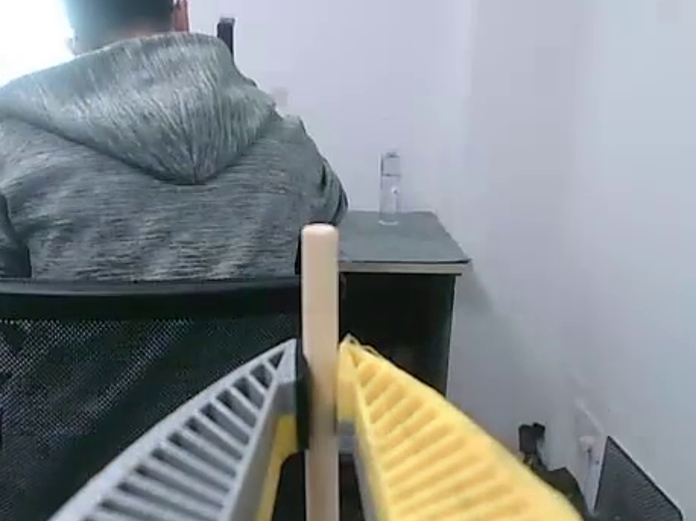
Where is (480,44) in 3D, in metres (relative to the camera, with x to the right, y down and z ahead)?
(0.336, -0.546, 1.731)

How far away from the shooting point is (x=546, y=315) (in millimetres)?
1436

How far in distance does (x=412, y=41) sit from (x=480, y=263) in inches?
28.17

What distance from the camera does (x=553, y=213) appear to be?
4.569 ft

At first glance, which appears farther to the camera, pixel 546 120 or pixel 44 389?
pixel 546 120

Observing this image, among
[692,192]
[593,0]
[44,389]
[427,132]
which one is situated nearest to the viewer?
[44,389]

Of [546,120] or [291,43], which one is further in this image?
[291,43]

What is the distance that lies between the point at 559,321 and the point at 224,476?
4.470 ft

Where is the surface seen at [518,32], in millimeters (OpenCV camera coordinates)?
(381, -508, 1525)

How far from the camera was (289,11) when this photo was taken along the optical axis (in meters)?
1.988

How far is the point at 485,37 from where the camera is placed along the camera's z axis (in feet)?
5.580

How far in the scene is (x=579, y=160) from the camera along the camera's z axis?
1.297 m

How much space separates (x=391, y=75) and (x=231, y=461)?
201.6 centimetres

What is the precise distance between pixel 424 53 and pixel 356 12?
0.761 ft

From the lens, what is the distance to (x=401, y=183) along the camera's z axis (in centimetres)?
209.7

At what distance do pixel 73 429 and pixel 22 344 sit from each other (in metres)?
0.094

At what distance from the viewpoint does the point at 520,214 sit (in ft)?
5.010

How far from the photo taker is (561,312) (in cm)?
138.0

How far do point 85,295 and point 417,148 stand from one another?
5.084ft

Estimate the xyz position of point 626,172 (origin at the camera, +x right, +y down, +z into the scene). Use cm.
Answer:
(46.4, -14.7, 114.9)

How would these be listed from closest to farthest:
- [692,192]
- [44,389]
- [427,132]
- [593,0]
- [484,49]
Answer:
[44,389]
[692,192]
[593,0]
[484,49]
[427,132]

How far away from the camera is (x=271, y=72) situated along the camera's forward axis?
203.0cm
